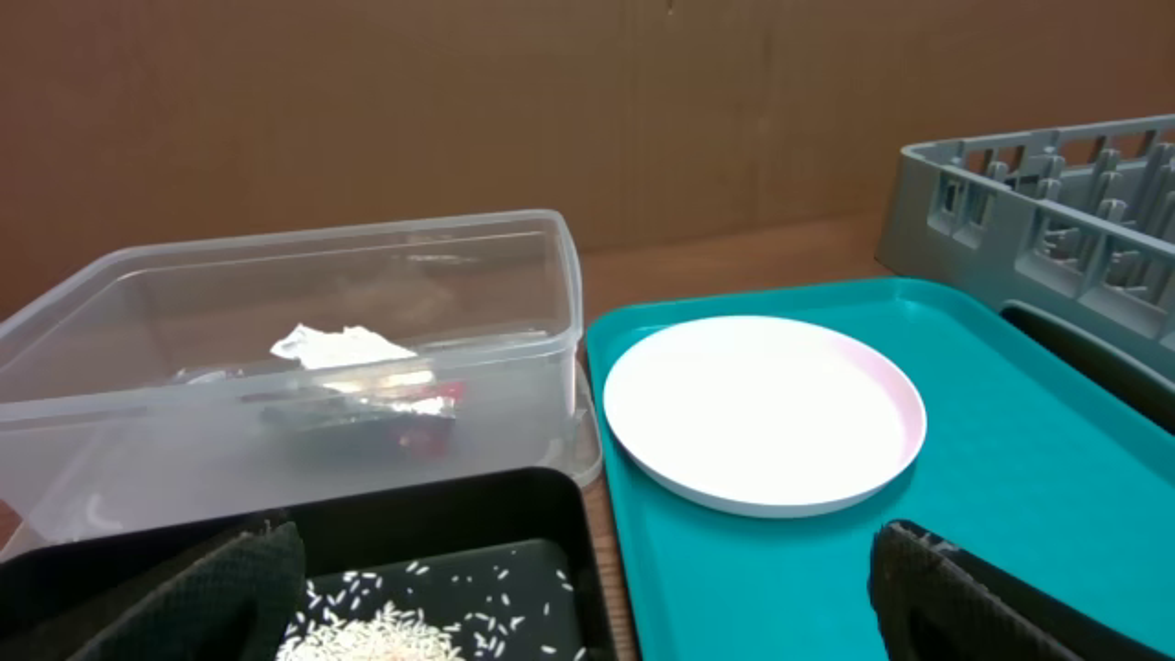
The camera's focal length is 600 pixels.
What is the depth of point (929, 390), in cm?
38.7
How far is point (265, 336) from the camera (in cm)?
44.6
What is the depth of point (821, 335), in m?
0.415
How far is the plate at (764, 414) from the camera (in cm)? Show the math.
True size ≈ 18.2 cm
Edges: (606, 416), (924, 416)
Size in pixels = 924 − 606 = 318 px
Depth = focal length × true size ÷ size in pixels = 600 × 18.2 ÷ 318 = 34.3 cm
